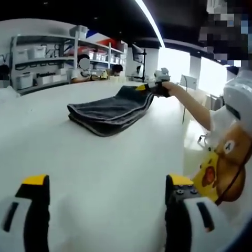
[request] depth from camera for the towel at pixel [110, 111]
Measure in millimetres.
[reply] 334
[request] between the white counter at pixel [100, 157] and the spot at pixel [124, 181] which is further from camera
[reply] white counter at pixel [100, 157]
[request] The table at pixel [79, 157] or the spot at pixel [88, 140], farther from camera?
[reply] spot at pixel [88, 140]
[request] Depth of the spot at pixel [152, 154] from the viewer? Measure in millimetres.
[reply] 235
[request] Check the photo: how much farther is the spot at pixel [187, 171] than the spot at pixel [81, 166]? Measure in millimetres.
[reply] 1031
